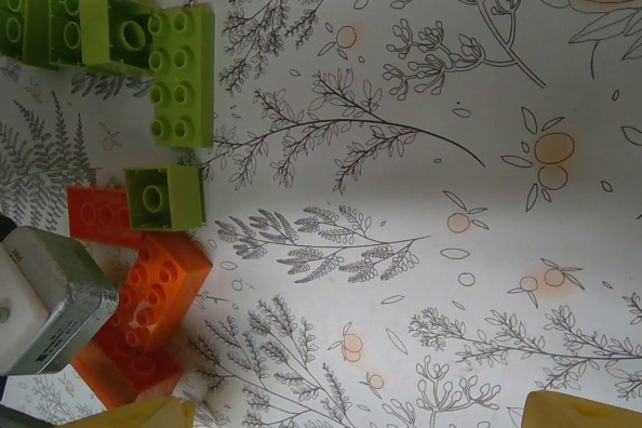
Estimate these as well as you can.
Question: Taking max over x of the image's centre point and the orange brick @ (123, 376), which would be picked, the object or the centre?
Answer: the centre

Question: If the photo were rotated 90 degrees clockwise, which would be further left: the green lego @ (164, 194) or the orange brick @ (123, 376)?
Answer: the orange brick

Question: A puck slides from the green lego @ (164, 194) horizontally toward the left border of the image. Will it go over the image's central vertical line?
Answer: no

